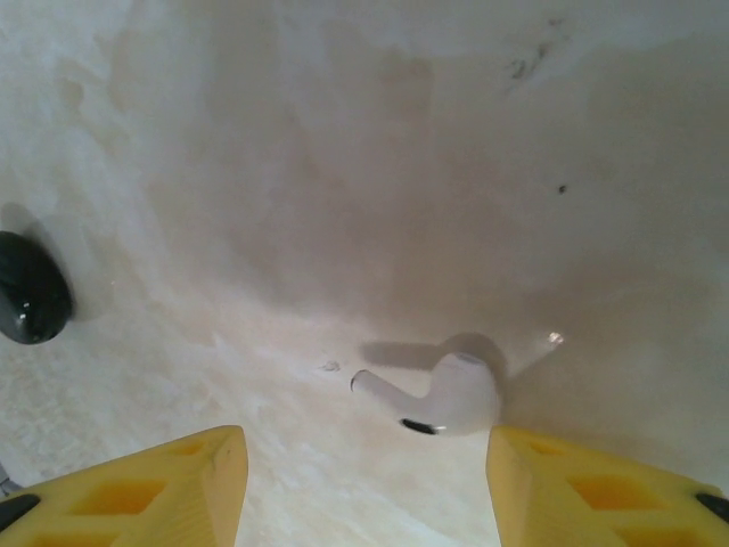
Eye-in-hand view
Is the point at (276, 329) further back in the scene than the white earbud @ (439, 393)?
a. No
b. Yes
b.
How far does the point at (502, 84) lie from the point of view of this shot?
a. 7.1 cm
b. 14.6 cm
a.
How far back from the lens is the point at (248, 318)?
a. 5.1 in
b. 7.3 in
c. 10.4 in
a.
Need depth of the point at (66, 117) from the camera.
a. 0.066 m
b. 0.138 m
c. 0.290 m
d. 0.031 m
b.
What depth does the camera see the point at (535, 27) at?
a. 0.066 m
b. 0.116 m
a.
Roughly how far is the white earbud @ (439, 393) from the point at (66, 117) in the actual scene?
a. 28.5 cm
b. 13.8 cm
b.
